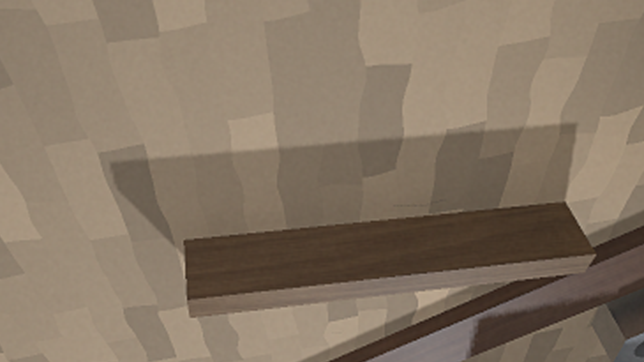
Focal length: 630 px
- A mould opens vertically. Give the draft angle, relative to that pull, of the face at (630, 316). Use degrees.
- 0 degrees
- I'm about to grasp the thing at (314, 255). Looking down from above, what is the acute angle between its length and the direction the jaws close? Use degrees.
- 0 degrees
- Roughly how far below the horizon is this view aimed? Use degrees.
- 41 degrees
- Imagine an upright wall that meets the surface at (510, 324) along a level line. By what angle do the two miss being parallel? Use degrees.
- 90 degrees
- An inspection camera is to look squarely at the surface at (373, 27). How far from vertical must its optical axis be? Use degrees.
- 0 degrees
